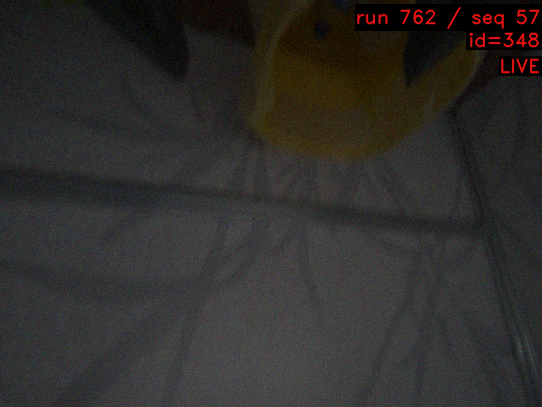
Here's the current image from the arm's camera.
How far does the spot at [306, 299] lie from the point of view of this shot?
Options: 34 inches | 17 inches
17 inches
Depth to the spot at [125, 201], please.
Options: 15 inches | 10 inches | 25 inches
15 inches
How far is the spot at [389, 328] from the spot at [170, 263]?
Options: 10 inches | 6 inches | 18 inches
18 inches
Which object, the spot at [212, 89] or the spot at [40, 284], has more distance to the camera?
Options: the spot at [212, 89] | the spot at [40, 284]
the spot at [212, 89]
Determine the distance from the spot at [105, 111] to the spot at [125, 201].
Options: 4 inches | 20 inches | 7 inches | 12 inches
7 inches
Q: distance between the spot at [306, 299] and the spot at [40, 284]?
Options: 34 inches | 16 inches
16 inches
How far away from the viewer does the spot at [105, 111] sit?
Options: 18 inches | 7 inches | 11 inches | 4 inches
18 inches
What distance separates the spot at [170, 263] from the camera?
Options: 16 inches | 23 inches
16 inches
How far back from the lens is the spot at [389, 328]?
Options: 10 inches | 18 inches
18 inches
